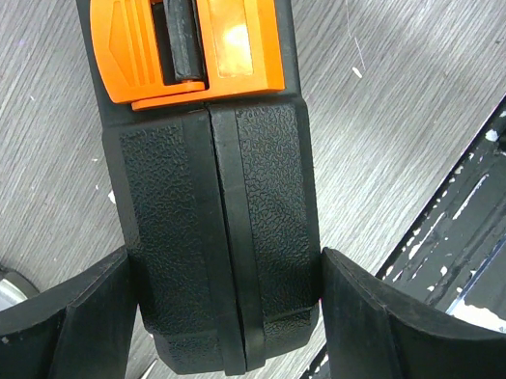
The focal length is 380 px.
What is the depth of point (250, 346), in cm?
13.5
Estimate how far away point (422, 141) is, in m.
0.262
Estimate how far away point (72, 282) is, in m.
0.103
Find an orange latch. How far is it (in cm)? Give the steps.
Location: (236, 8)
Edge pixels: (94, 48), (276, 25)
Size in the image = √((276 − 94)² + (48 − 25)²) = 183 px
Real size ≈ 5.2 cm
Distance = focal length × real size / size in the image = 380 × 5.2 / 183 = 10.8 cm
